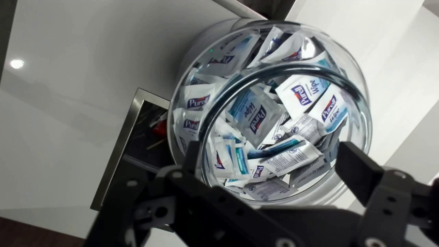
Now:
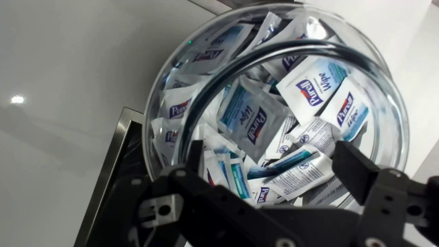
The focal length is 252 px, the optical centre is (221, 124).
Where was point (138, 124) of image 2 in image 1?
[149, 103]
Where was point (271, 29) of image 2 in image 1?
[274, 39]
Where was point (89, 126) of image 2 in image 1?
[106, 103]
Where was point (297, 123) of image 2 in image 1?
[290, 118]
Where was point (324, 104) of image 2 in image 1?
[312, 104]
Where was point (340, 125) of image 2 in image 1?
[324, 120]
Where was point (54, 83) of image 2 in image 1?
[75, 63]
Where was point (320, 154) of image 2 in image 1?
[306, 142]
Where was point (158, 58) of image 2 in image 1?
[171, 44]
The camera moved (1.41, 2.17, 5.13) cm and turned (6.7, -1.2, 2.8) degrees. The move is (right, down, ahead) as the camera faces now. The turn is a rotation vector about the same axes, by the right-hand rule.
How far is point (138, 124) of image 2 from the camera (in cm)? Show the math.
Same point in image 1: (149, 103)
Lens distortion: small
Without the rotation = (149, 103) rotated by (-6.7, 1.2, -2.8) degrees = (155, 136)
Disparity in x = 155 - 138 = 17 px
Pixels from centre = 155 - 221 = -66 px
Depth = (focal length · move right - pixels from centre · move ahead) / disparity = (252 · 1.41 - (-66) · 5.13) / 17 = (355.32 - (-338.58)) / 17 = 693.9 / 17 = 40.8 cm
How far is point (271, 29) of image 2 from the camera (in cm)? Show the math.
Same point in image 1: (274, 39)
Lens distortion: small
Without the rotation = (274, 39) rotated by (-6.7, 1.2, -2.8) degrees = (274, 68)
Disparity in y = 68 - 29 = 39 px
Pixels from centre = 68 - 124 = -56 px
Depth = (focal length · move down - pixels from centre · move ahead) / disparity = (252 · 2.17 - (-56) · 5.13) / 39 = (546.84 - (-287.28)) / 39 = 834.12 / 39 = 21.4 cm
